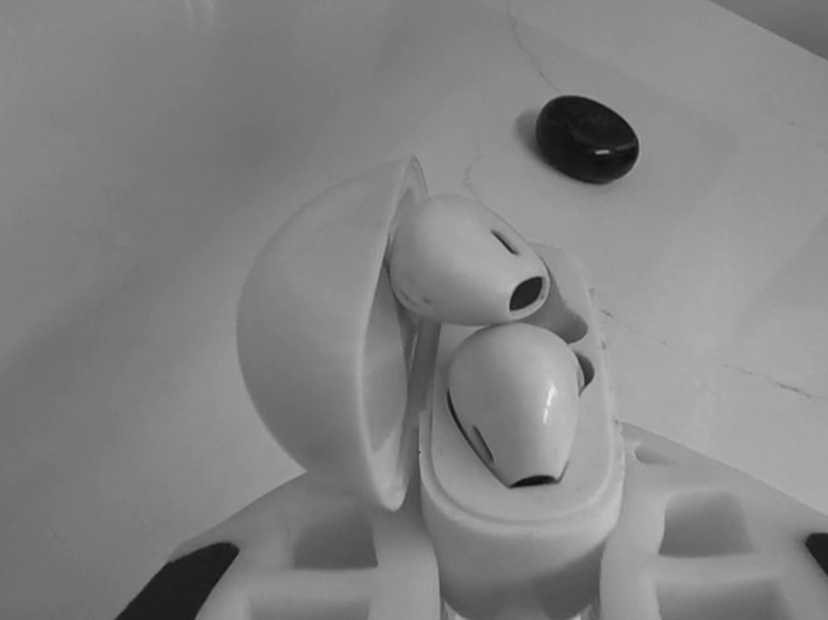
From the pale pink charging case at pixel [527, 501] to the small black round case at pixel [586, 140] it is 0.243 m.
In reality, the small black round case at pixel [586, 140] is 0.049 m wide.
